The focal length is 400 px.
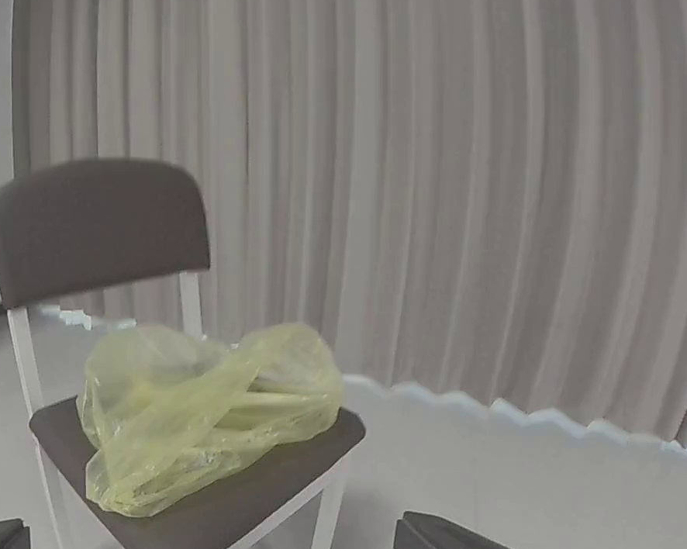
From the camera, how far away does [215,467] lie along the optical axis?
1.259ft

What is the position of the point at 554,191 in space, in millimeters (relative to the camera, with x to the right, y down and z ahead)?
(747, -294, 1412)

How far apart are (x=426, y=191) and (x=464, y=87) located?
39.4 centimetres

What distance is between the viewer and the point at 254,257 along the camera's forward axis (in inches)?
66.15

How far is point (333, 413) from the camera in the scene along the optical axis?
535 mm

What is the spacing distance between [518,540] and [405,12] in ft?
5.462

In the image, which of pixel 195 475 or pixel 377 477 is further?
pixel 377 477

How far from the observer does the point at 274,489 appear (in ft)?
1.337

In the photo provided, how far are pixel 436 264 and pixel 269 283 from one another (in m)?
0.663

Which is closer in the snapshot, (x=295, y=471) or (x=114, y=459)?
(x=114, y=459)

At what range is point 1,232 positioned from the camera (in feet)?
1.302

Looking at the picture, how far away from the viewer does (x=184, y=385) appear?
44.0cm

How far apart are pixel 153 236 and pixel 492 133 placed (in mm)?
1239

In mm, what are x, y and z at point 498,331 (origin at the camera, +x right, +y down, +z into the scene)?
(566, 190, 1471)

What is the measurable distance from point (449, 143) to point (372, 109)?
11.73 inches

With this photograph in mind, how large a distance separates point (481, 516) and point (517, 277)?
2.576ft

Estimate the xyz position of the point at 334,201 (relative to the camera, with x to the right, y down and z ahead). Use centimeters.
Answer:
(-2.9, -28.5, 160.1)

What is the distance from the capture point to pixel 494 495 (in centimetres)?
105.0

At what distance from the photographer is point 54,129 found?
1.757 metres

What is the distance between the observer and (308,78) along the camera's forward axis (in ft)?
4.843

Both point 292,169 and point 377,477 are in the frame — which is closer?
point 377,477

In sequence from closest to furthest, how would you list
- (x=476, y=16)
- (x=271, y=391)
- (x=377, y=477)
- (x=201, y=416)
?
(x=201, y=416) < (x=271, y=391) < (x=377, y=477) < (x=476, y=16)

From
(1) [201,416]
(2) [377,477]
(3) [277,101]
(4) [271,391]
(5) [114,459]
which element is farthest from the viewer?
(3) [277,101]
